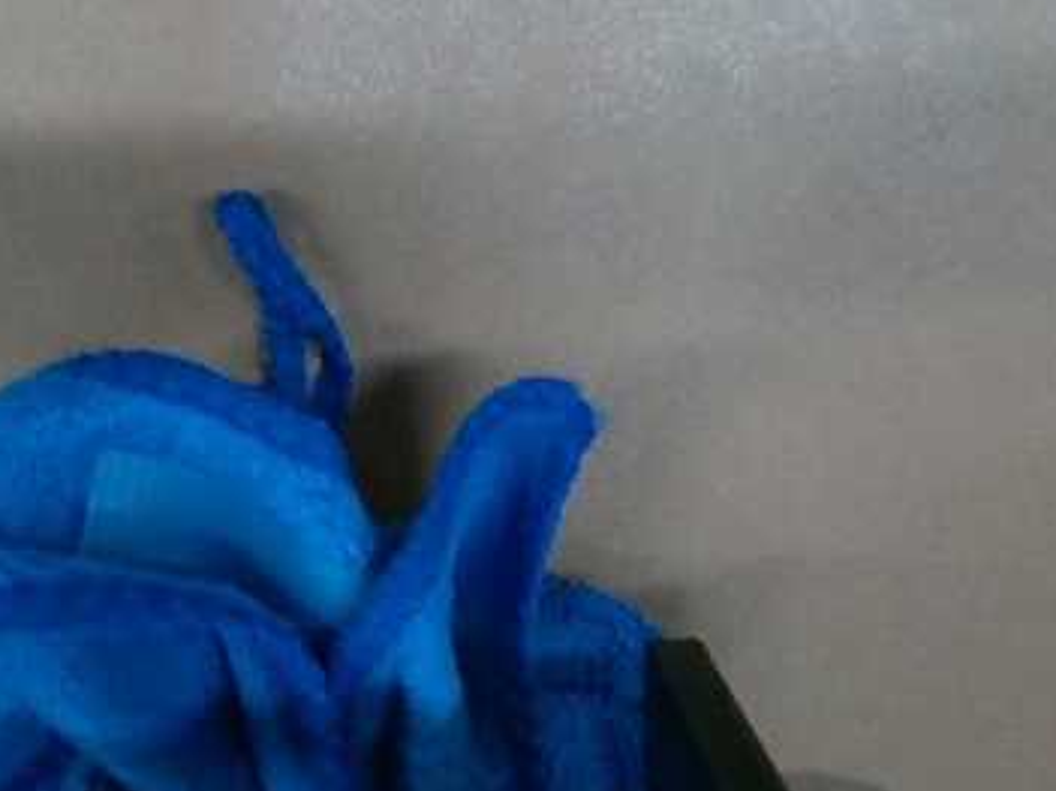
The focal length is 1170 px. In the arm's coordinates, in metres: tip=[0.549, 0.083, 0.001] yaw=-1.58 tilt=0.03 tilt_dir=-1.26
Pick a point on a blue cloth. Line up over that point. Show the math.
Blue cloth: pixel (275, 726)
Where the gripper would land: (303, 666)
Offset right in the picture ≈ -0.002 m
Offset up in the picture ≈ 0.012 m (measured in the arm's xy plane; from this camera angle, the point appears below the landing spot)
Picture right, in the arm's axes = (cos(yaw), sin(yaw)) = (cos(-1.58), sin(-1.58)) = (-0.009, -1.000)
Picture up, in the arm's axes = (-sin(yaw), cos(yaw)) = (1.000, -0.009)
Move = offset right × picture right + offset up × picture up = -0.002 × (-0.009, -1.000) + 0.012 × (1.000, -0.009) = (0.012, 0.002) m
Target = tip + move = (0.549, 0.083) + (0.012, 0.002) = (0.561, 0.085) m
Length of the move = √(0.012² + 0.002²) = 0.012 m
Lined up already (within 0.02 m)? 0.012 < 0.02, so yes
